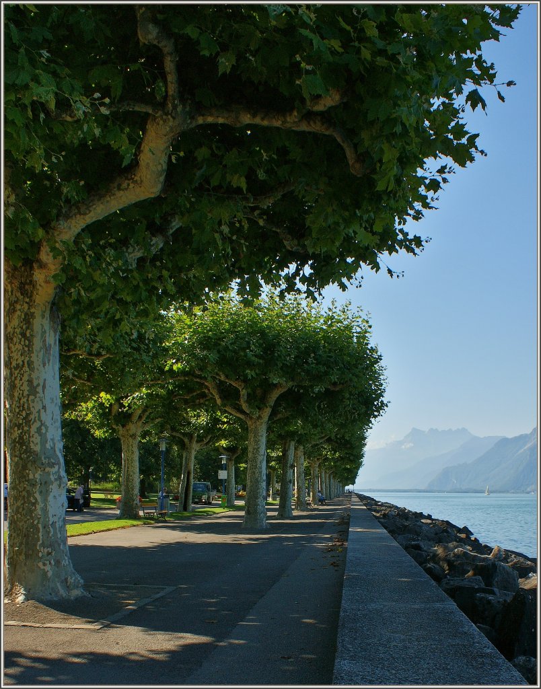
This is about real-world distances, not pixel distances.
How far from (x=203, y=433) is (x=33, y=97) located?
31717mm

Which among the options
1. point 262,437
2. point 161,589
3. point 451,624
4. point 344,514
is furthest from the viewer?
point 344,514

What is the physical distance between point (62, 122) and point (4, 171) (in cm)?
128

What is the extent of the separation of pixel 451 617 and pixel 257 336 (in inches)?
763

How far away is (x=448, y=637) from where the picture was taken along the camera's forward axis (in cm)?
510

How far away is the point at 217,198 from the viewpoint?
30.7 feet

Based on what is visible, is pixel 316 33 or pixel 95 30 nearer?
pixel 316 33

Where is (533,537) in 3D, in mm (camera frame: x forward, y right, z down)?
(36375, 14296, 10525)

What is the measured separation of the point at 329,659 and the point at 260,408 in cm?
2079

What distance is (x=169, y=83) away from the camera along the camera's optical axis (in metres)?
7.24

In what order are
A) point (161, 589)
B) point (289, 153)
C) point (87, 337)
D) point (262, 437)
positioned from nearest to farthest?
1. point (289, 153)
2. point (161, 589)
3. point (87, 337)
4. point (262, 437)

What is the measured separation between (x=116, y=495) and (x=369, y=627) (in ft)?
247

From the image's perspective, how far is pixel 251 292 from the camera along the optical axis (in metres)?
11.9

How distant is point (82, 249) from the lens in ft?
31.9

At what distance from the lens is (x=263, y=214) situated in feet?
33.5

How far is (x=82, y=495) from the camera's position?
149 feet

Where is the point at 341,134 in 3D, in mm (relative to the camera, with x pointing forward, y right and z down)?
(6965, 740, -2184)

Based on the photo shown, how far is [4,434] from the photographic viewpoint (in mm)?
9047

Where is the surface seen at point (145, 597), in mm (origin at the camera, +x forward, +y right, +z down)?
(9609, -1794, 3632)

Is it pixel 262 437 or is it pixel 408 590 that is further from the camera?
pixel 262 437

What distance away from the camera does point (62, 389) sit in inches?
851

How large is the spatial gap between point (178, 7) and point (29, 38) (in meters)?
1.48

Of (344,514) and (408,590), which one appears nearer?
(408,590)
